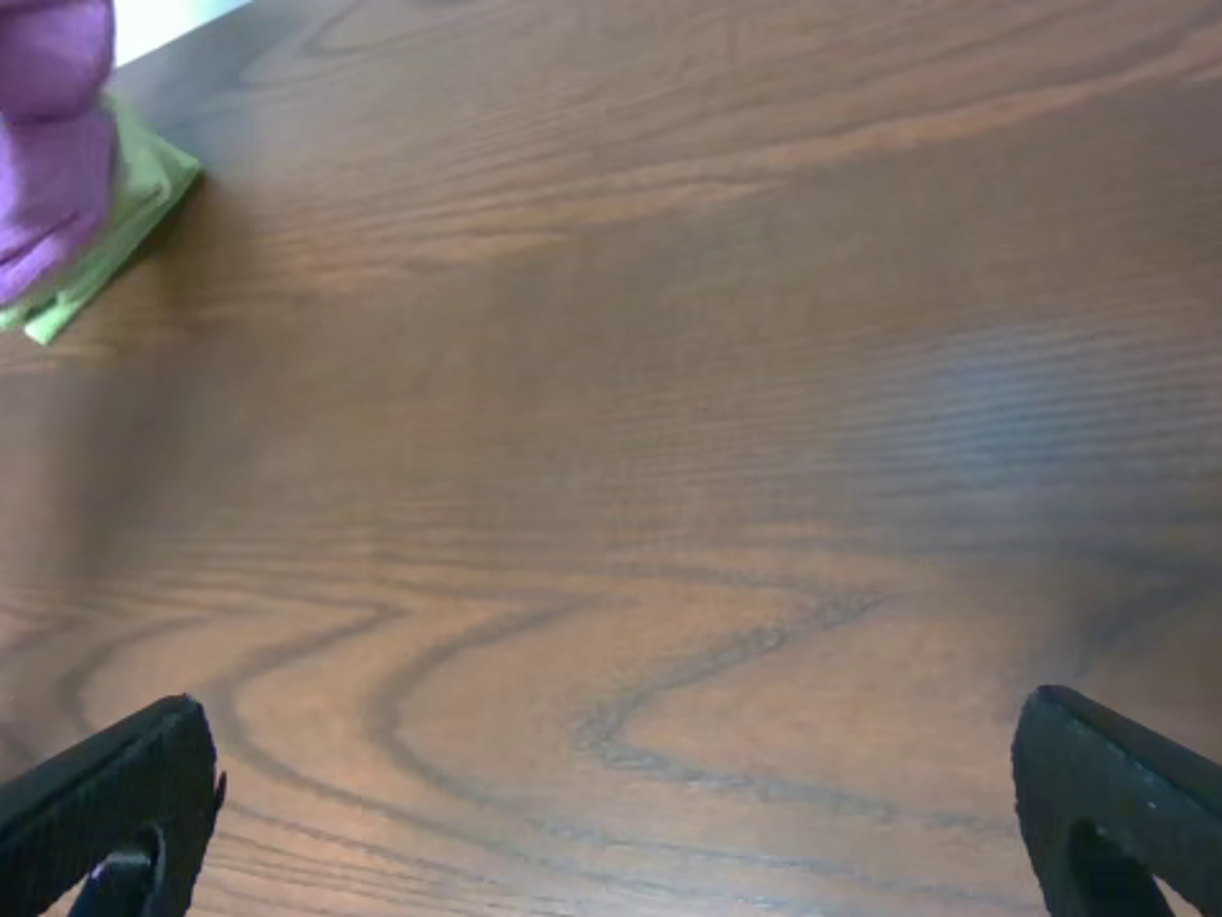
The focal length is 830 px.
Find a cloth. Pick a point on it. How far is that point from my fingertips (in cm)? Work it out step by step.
Where the fingertips would meet: pixel (596, 758), depth ≈ 9.5 cm
Cloth: pixel (156, 174), depth ≈ 55.7 cm
Forward = object depth - fingertip depth = 55.7 - 9.5 = 46.2 cm
Right of the fingertips ≈ -30.0 cm
Down from the fingertips ≈ -22.5 cm
Total distance = sqrt(forward^2 + right^2 + down^2) = sqrt(46.2^2 + (-30.0)^2 + (-22.5)^2) = 59.5 cm
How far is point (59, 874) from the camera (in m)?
0.073
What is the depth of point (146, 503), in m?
0.453
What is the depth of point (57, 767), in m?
0.077
